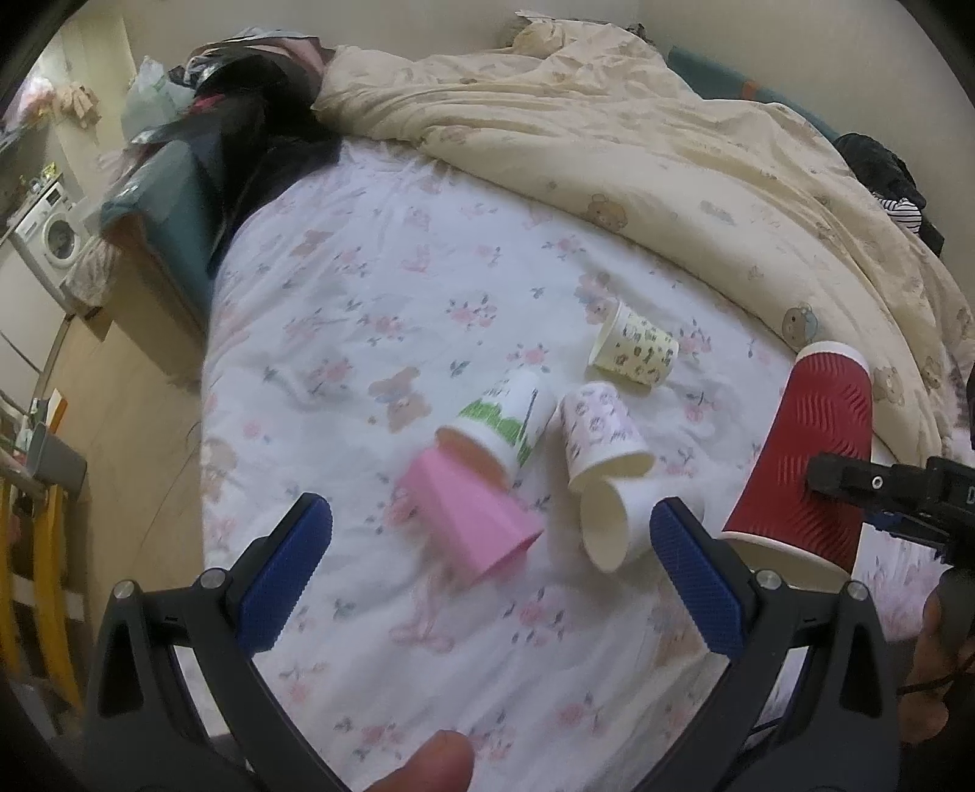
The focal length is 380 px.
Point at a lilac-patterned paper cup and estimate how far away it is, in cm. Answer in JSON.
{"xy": [604, 441], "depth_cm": 25.3}
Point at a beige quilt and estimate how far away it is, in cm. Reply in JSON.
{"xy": [577, 116], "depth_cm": 55.4}
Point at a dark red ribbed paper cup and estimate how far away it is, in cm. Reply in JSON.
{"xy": [773, 540], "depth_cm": 12.3}
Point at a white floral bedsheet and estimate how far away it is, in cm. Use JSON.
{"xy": [373, 298], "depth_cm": 39.5}
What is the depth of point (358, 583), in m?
0.251
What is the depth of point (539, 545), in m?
0.275
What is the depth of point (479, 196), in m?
0.508
